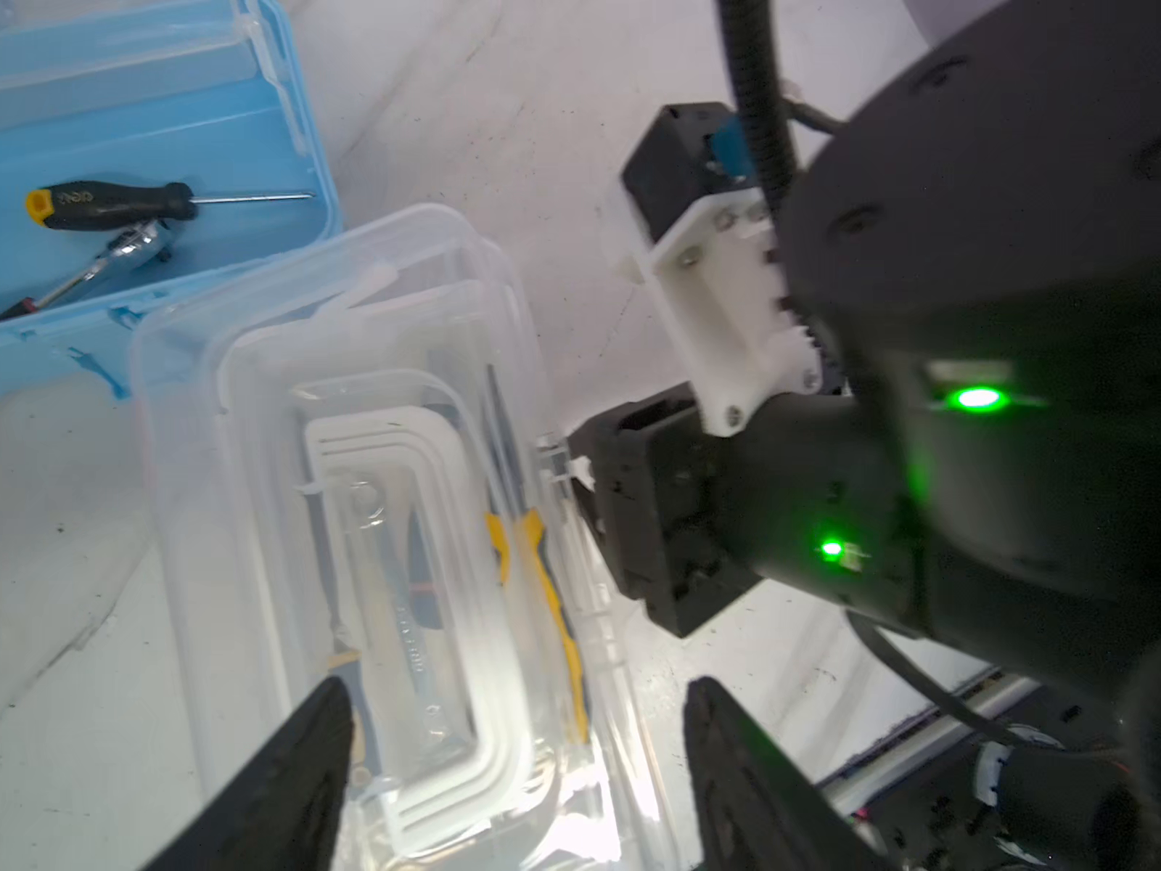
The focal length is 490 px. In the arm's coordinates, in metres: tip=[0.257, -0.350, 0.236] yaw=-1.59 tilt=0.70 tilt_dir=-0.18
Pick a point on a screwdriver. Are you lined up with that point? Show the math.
Screwdriver: pixel (74, 204)
Where the gripper would land if lowered straight down: (481, 594)
Error right in the picture ≈ -0.248 m
Error up in the picture ≈ 0.217 m
Picture right, in the arm's axes = (cos(yaw), sin(yaw)) = (cos(-1.59), sin(-1.59)) = (-0.019, -1.000)
Picture up, in the arm's axes = (-sin(yaw), cos(yaw)) = (1.000, -0.019)
Move = error right × picture right + error up × picture up = -0.248 × (-0.019, -1.000) + 0.217 × (1.000, -0.019) = (0.222, 0.244) m
Target = tip + move = (0.257, -0.350) + (0.222, 0.244) = (0.479, -0.106) m
Length of the move = √(0.222² + 0.244²) = 0.330 m
Lined up (within 0.02 m)? 0.330 ≥ 0.02, so no
